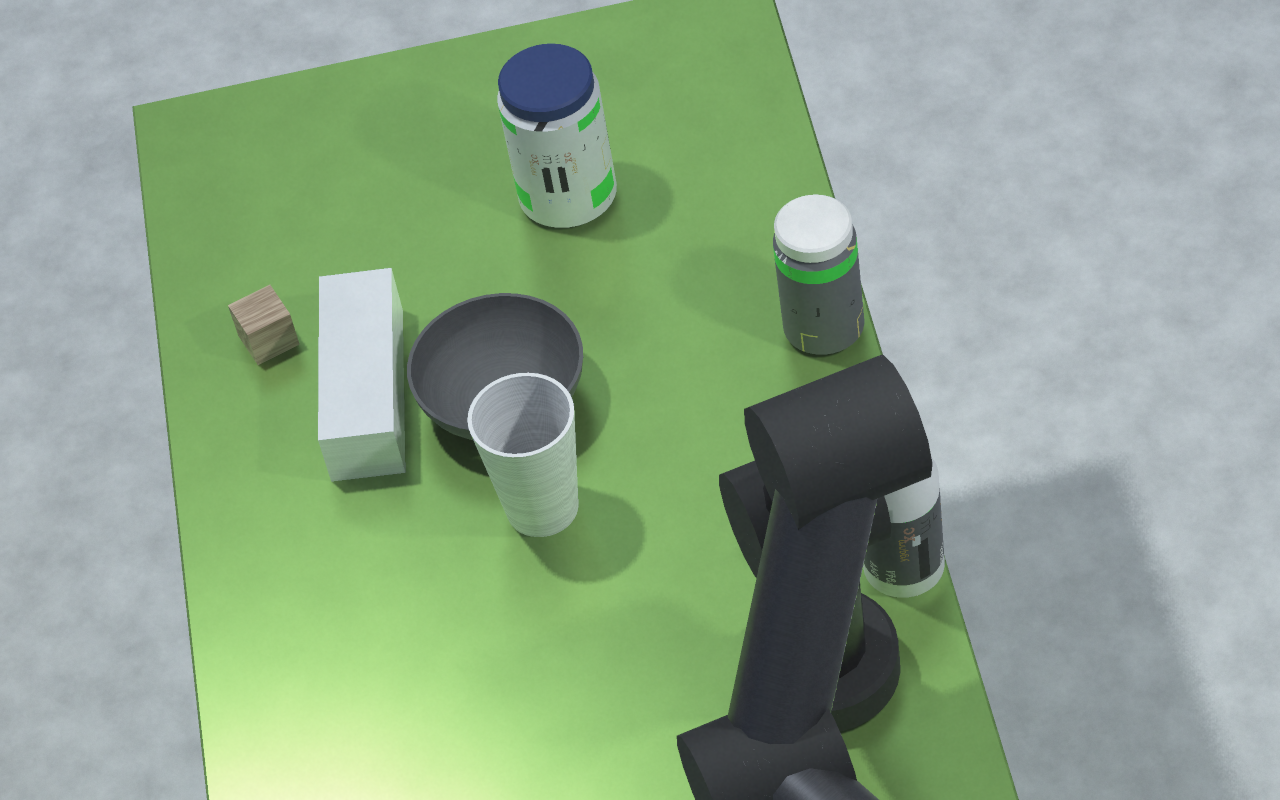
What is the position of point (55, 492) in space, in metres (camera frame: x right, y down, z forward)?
(-0.625, 0.099, 3.334)

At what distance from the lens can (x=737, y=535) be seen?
2.044 metres

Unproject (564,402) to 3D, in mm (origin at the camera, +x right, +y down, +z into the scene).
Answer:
(-54, 2, 2222)

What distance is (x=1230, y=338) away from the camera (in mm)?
3281

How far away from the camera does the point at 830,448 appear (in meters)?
1.814

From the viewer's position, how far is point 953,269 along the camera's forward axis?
3.384 metres

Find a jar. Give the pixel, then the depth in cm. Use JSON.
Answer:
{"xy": [818, 274], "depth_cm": 227.3}

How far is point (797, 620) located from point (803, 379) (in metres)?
0.514

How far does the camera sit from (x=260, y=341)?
2.394 m

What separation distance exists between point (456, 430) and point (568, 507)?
10.6 centimetres

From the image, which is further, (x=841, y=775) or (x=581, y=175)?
(x=581, y=175)

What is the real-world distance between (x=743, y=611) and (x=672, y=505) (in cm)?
11.0

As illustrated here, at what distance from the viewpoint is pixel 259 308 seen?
239.8cm

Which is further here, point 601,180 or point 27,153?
point 27,153

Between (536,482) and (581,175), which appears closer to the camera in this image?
(536,482)

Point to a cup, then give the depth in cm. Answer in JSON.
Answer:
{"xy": [529, 450], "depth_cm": 228.2}

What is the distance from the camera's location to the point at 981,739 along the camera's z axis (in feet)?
6.970

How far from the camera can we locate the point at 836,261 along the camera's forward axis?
227.2 cm

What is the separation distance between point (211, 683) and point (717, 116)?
0.639 m
